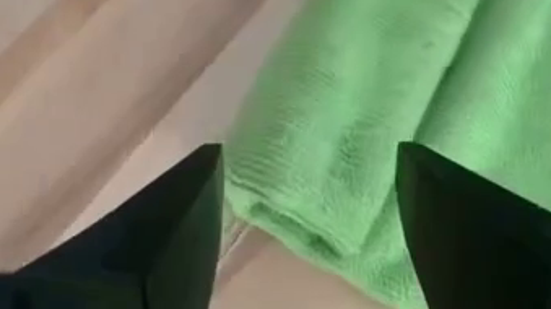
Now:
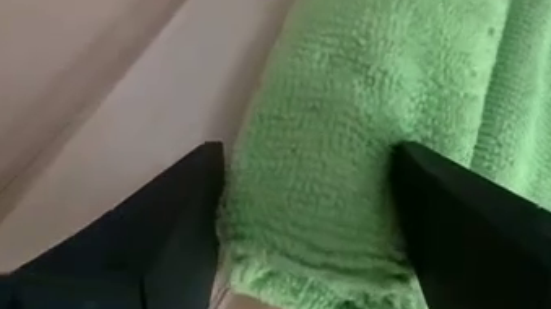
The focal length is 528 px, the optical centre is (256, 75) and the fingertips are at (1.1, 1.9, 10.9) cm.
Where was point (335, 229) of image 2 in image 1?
[300, 184]
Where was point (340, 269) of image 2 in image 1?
[307, 213]
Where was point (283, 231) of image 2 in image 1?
[266, 182]
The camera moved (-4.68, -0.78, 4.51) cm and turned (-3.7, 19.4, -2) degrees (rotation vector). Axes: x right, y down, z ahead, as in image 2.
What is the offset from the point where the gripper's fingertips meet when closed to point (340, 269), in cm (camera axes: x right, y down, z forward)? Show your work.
Match in image 1: (307, 213)
Lens distortion: small
With the camera's turn undone = (307, 213) rotated by (3.7, -19.4, 2) degrees = (122, 179)
Parallax in x = 122 - 340 = -218 px
Pixels from centre = 122 - 256 = -134 px
Depth = (focal length * move right - pixels from centre * move ahead) / parallax = (528 * (-4.68) - (-134) * 4.51) / (-218) = (-2471.04 - (-604.34)) / (-218) = -1866.7 / (-218) = 8.6 cm
Right of the camera = (x - centre x) * depth / focal length = (340 - 256) * 8.6 / 528 = 1.4 cm
Down from the camera = (y - centre y) * depth / focal length = (269 - 75) * 8.6 / 528 = 3.2 cm
From the fingertips = (right, down, depth) - fingertips = (1.4, 3.2, 8.6) - (1.1, 1.9, 10.9) = (0.3, 1.3, -2.3) cm
If I closed now, would that point be between the fingertips? maybe
